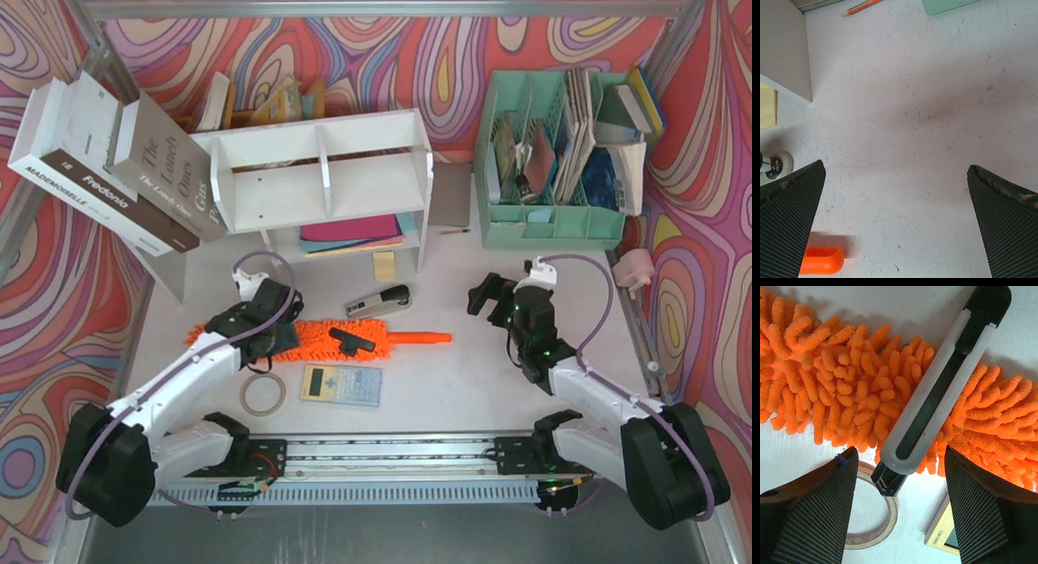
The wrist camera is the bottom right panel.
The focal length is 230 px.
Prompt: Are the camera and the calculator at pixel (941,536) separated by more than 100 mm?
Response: Yes.

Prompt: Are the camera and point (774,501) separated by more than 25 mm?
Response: Yes.

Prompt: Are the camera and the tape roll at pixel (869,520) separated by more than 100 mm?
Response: Yes.

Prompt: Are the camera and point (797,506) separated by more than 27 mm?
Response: Yes.

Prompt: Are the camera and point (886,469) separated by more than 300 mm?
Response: No.

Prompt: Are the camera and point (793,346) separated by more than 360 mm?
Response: No.

